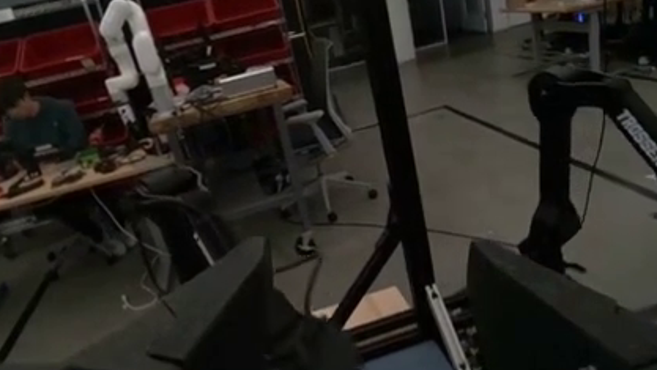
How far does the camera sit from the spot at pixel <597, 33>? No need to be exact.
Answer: 497 cm from the camera.
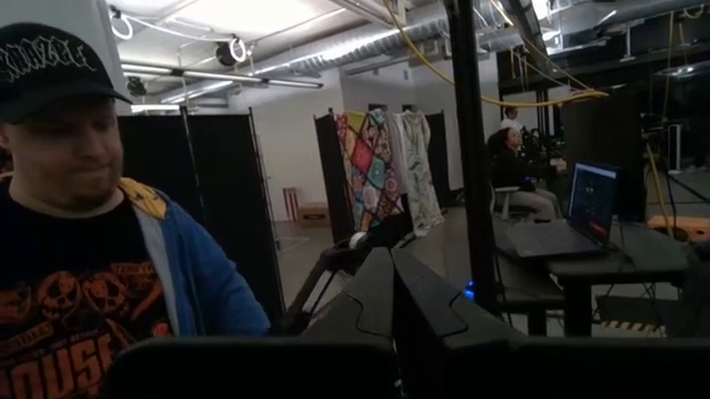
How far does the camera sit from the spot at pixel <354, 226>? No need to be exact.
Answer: 373 cm from the camera.
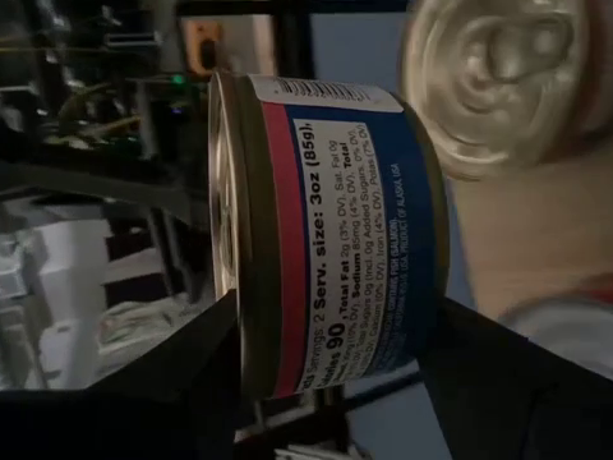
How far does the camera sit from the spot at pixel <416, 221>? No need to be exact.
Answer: 8 cm from the camera.
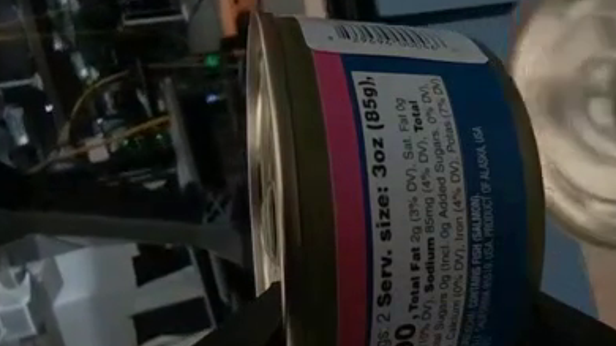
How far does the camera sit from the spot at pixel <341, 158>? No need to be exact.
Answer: 8 cm from the camera.
